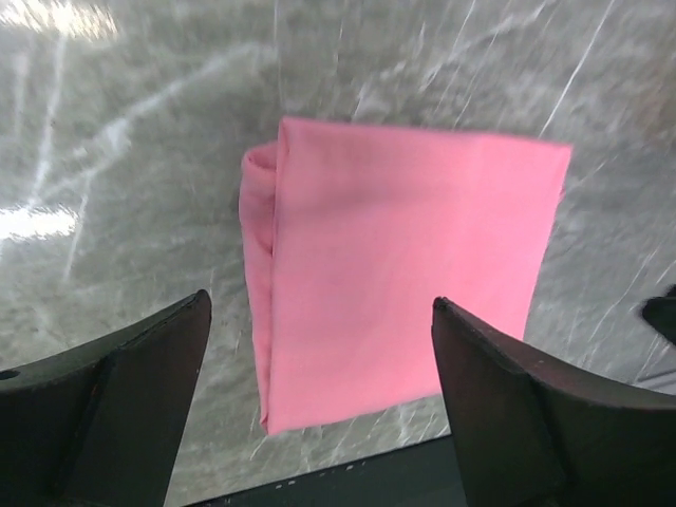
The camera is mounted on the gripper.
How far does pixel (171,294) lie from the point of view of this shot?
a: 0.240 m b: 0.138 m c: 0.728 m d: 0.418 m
a
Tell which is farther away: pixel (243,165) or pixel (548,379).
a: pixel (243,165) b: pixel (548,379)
a
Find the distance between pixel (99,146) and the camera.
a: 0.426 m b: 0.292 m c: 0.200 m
c
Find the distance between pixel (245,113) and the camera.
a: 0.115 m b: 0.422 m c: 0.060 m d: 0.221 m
d
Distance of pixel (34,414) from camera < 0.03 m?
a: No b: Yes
a
